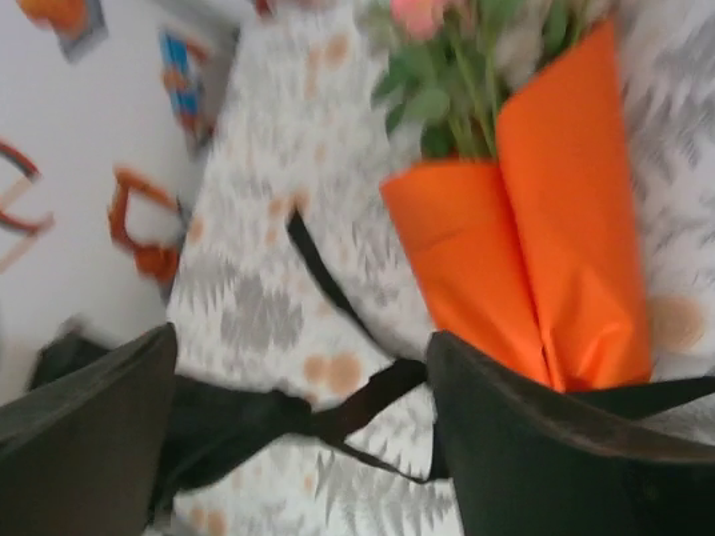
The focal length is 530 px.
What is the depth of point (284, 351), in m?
0.614
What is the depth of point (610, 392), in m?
0.334
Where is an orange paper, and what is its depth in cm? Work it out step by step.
Position in the image: (522, 248)
Endpoints: (397, 230), (632, 202)
Span in pixels = √((632 - 397)² + (230 - 202)²) = 237 px
Real span ≈ 16.2 cm
Distance from the camera = focal length × real span / span in pixels = 530 × 16.2 / 237 = 36.2 cm
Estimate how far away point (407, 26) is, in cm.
43.0
